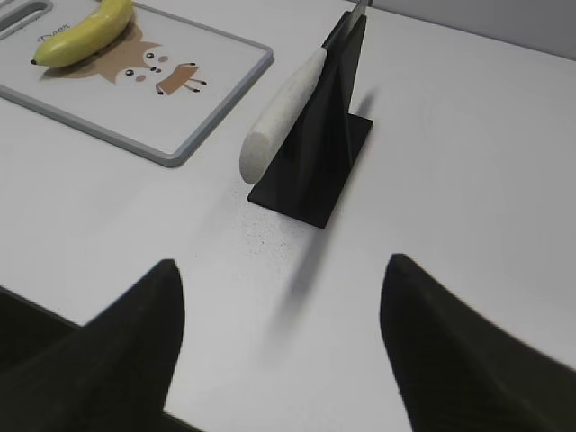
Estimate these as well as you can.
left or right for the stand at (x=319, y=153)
right
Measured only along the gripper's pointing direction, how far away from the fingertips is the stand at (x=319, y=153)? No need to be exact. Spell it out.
two hundred eighty-seven millimetres
